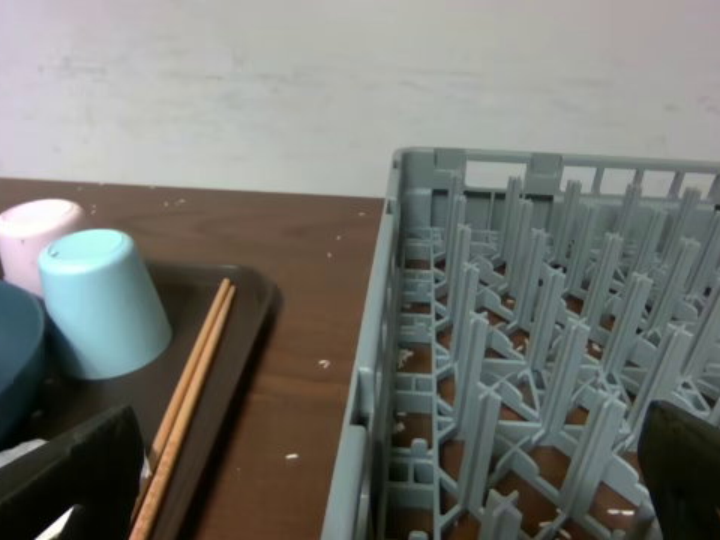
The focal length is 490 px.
> Estimate how far from the lens the point at (278, 120) is. Measure in cm. Reply in plain English.
The camera is 58 centimetres from the point at (278, 120).
> Which lies at a shorter distance from the camera: the point at (84, 72) or the point at (204, 515)? Reply in plain English.
I'd say the point at (204, 515).
> Find which of the point at (626, 147) and the point at (123, 338) lies farther from the camera. Reply in plain English.
The point at (626, 147).
